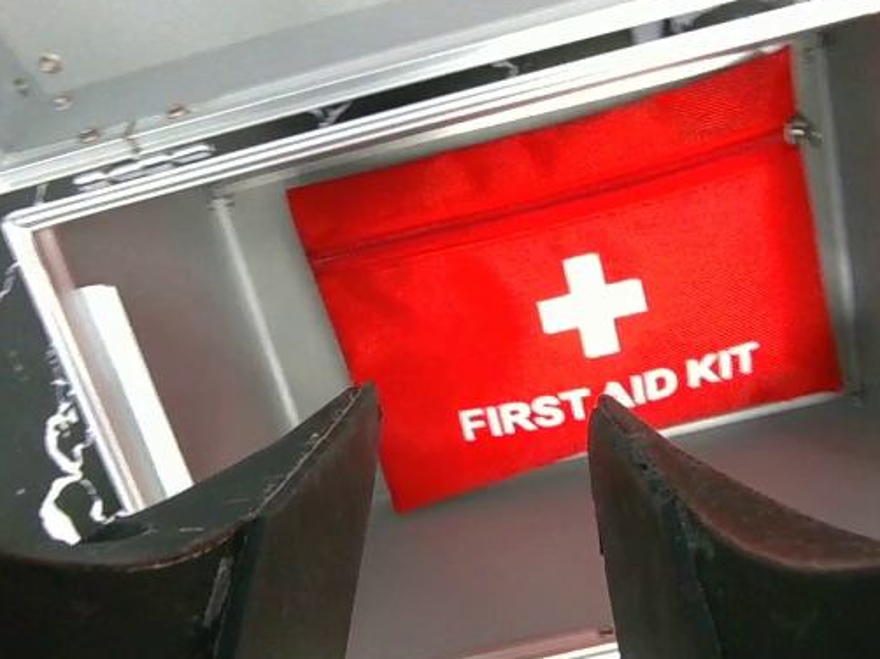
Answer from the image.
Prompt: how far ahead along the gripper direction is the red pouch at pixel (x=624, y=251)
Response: 9.4 cm

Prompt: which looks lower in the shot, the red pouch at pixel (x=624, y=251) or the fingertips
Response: the fingertips

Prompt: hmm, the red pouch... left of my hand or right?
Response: right

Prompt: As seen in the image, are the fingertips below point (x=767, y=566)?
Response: no

